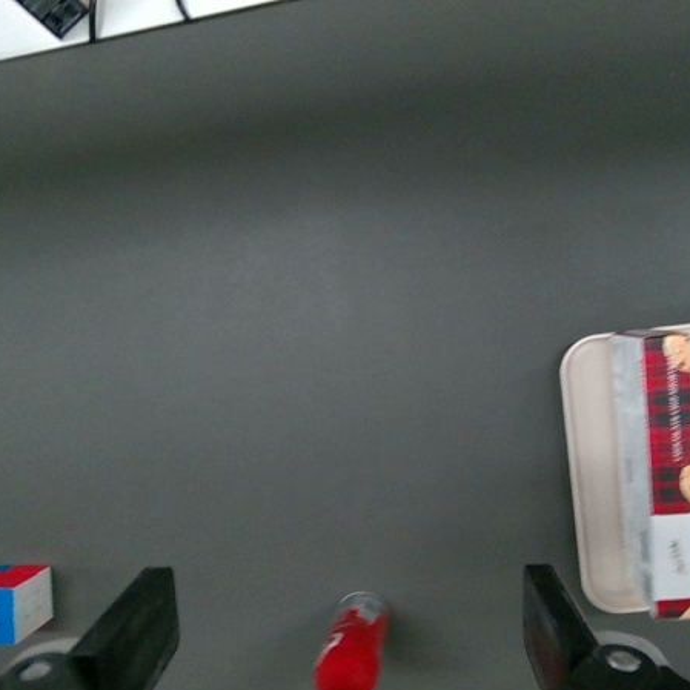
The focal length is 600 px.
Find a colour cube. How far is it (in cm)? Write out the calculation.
Position in the image: (3, 603)
Edge pixels: (3, 566), (6, 644)
Span in pixels = √((6 − 3)² + (644 − 566)²) = 78 px
Actual span ≈ 7.7 cm
Distance from the camera = focal length × actual span ÷ span in pixels = 600 × 7.7 ÷ 78 = 59.2 cm
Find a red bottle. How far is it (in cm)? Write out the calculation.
Position in the image: (351, 666)
Edge pixels: (315, 661), (380, 672)
Span in pixels = √((380 − 315)² + (672 − 661)²) = 66 px
Actual span ≈ 5.7 cm
Distance from the camera = focal length × actual span ÷ span in pixels = 600 × 5.7 ÷ 66 = 51.8 cm
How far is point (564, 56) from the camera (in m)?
0.549
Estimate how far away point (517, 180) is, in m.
0.558
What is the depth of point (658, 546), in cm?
48.5
